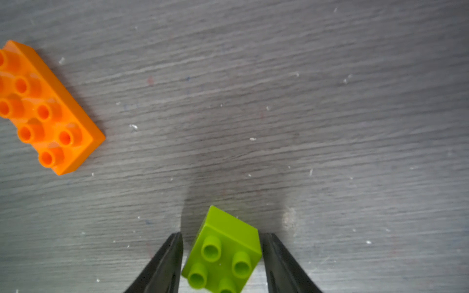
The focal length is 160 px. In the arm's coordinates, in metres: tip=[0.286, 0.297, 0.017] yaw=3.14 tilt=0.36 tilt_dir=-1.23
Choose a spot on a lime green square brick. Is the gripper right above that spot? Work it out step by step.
Lime green square brick: pixel (223, 254)
Where the gripper would land: (228, 240)
Gap right in the picture ~ -0.001 m
Gap up in the picture ~ 0.002 m
Picture right, in the arm's axes = (cos(yaw), sin(yaw)) = (cos(3.14), sin(3.14)) = (-1.000, 0.002)
Picture up, in the arm's axes = (-sin(yaw), cos(yaw)) = (-0.002, -1.000)
Move = gap right * picture right + gap up * picture up = -0.001 * (-1.000, 0.002) + 0.002 * (-0.002, -1.000) = (0.001, -0.002) m
New position = tip + move = (0.286, 0.297) + (0.001, -0.002) = (0.287, 0.295) m
Distance to move = sqrt(0.001**2 + (-0.002)**2) = 0.002 m
Lined up (within 0.02 m)? 0.002 < 0.02, so yes
